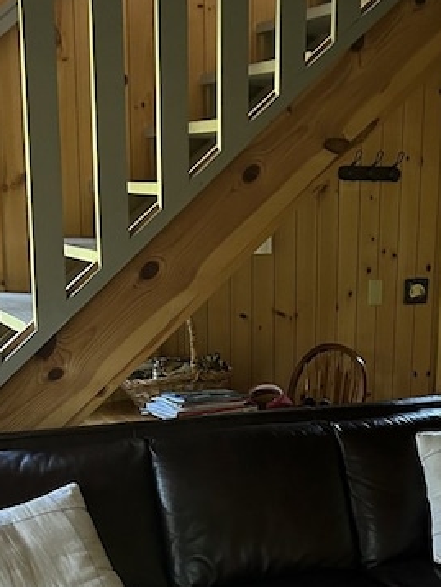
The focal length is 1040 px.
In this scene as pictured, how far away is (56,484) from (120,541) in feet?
0.76

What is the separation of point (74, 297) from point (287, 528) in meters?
0.91

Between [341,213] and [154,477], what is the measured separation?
2.07 meters

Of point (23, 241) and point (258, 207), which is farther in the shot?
point (23, 241)

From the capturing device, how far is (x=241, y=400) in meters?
3.78

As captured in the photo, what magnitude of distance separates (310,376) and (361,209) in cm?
79

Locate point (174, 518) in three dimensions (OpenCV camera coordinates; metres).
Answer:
(-0.13, 0.63, 2.89)

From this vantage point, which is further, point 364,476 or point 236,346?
point 236,346

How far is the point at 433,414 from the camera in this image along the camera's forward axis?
339cm

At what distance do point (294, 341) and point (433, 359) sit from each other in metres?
0.76

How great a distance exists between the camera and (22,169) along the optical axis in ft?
13.8

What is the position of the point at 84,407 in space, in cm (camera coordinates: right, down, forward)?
(-41, 35, 316)

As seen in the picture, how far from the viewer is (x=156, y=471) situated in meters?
2.94

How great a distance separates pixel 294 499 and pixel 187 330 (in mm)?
1471

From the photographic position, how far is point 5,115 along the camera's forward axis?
13.7 feet

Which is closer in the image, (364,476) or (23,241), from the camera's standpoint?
(364,476)

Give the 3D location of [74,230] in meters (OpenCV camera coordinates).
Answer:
(-0.58, -0.24, 4.36)

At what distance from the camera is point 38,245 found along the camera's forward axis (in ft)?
9.89

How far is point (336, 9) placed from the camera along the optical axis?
3.38m

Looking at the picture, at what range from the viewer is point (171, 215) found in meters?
3.18

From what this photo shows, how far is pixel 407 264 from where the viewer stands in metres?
4.82
